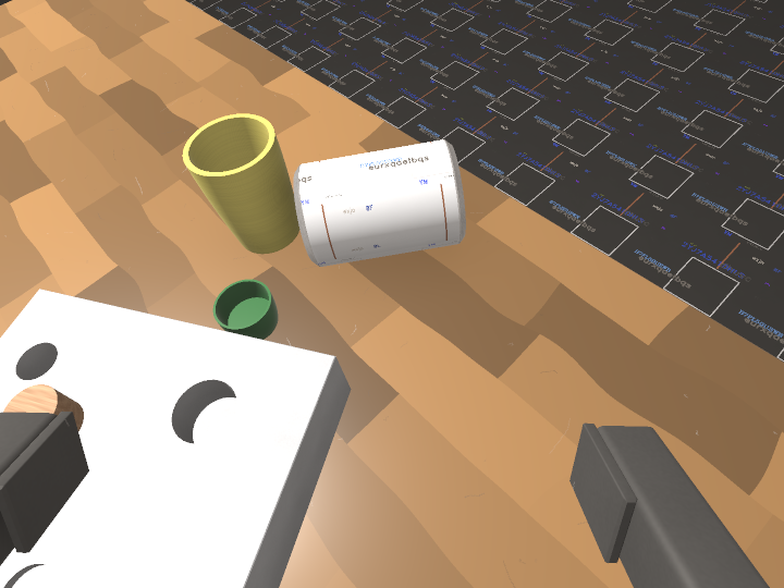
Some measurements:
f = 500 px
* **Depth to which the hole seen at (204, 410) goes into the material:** 2.6 cm
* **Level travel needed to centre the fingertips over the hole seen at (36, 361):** 24.7 cm
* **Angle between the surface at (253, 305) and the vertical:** 90 deg
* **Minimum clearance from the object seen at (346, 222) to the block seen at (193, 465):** 7.2 cm
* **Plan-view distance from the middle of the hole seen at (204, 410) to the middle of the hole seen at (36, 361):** 12.1 cm
